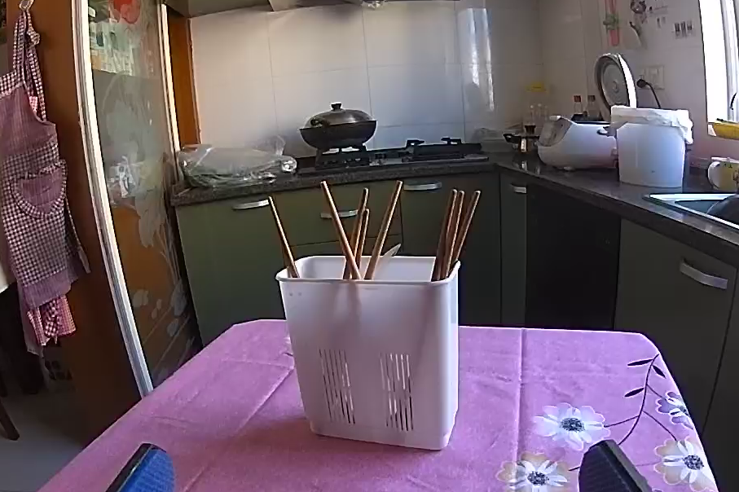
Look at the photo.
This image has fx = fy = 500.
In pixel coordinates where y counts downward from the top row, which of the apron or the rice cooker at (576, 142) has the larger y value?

the apron

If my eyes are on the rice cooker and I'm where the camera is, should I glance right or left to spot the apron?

left

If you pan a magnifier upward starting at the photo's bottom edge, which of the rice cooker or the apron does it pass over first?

the apron

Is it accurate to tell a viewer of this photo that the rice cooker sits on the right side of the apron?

yes

